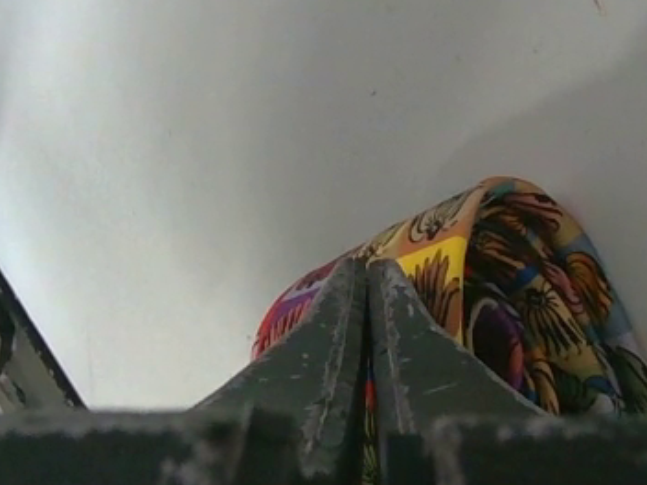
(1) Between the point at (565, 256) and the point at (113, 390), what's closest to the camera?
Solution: the point at (565, 256)
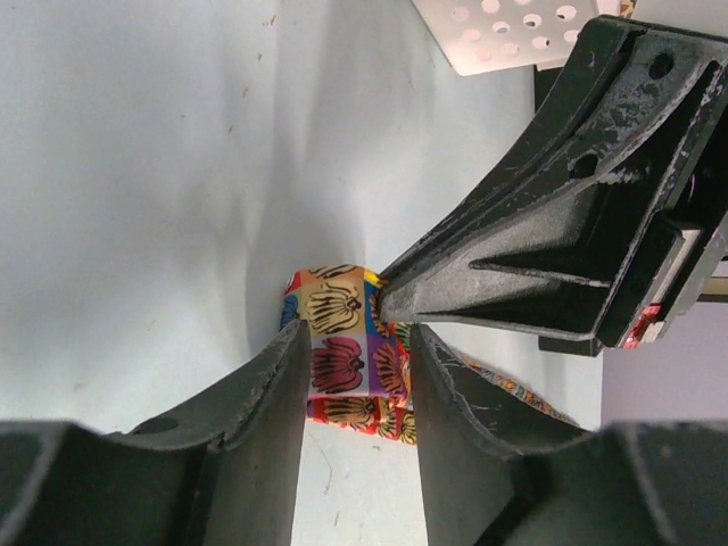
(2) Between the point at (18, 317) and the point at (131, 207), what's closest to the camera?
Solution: the point at (18, 317)
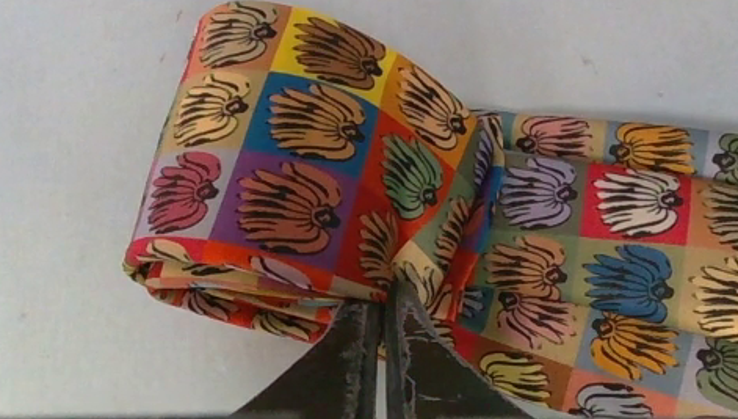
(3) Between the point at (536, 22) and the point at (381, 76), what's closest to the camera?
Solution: the point at (381, 76)
